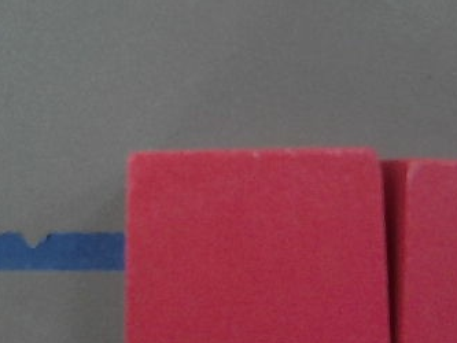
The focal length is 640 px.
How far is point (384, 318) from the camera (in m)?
0.119
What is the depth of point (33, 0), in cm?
17.7
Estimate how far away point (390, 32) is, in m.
0.175
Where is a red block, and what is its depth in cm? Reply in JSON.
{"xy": [258, 280], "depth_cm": 12.0}
